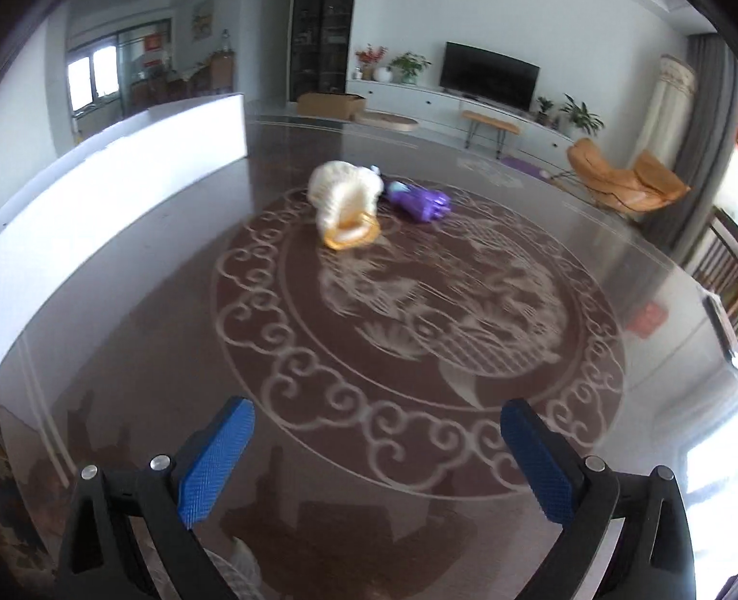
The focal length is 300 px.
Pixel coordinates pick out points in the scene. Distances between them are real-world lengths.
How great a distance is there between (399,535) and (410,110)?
9.771ft

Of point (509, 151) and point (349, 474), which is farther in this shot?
point (509, 151)

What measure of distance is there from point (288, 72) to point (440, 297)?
3.731 meters

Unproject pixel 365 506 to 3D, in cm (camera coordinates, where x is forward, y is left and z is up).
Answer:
(12.8, 0.2, -10.7)

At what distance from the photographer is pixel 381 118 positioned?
2327 mm

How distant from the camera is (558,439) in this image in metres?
0.074

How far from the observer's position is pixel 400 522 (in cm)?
12.2

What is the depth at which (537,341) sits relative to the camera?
0.202m

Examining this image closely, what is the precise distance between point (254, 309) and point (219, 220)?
140 mm

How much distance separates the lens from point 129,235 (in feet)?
0.865

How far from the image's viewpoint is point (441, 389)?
0.567ft

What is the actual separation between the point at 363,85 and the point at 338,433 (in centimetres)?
314.1

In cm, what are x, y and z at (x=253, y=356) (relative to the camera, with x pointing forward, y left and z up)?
(18.5, 7.7, -3.7)

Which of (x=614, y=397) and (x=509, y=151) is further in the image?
(x=509, y=151)

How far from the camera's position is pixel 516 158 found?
217.8cm

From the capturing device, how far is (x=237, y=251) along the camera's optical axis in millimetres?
252

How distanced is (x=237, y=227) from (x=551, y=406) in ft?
1.037

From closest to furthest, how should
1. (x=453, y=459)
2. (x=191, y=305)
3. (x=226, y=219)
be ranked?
1. (x=453, y=459)
2. (x=191, y=305)
3. (x=226, y=219)

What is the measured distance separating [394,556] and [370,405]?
9.1cm

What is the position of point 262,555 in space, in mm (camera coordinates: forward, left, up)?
(102, 56, -129)

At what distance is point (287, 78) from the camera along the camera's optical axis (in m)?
2.691

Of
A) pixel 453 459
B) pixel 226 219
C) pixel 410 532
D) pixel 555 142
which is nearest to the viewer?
pixel 410 532
